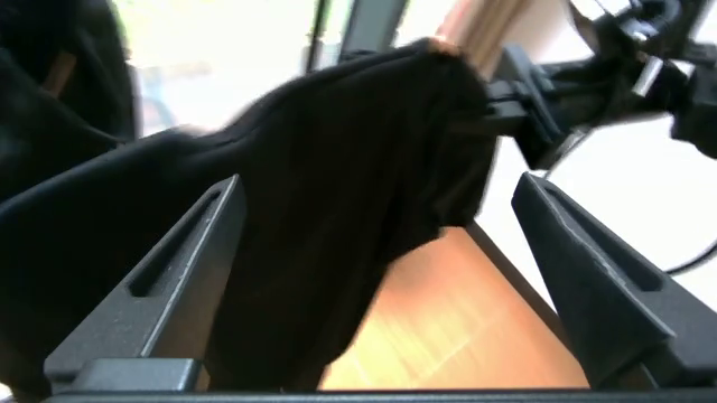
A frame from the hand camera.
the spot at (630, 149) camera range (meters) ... 1.16
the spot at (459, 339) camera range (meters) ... 1.47
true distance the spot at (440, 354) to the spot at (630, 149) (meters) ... 0.98
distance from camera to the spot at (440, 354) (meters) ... 1.41
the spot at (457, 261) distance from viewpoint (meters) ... 1.73
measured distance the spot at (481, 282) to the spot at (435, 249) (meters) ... 0.26
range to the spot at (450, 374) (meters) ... 1.37
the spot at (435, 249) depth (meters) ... 1.74
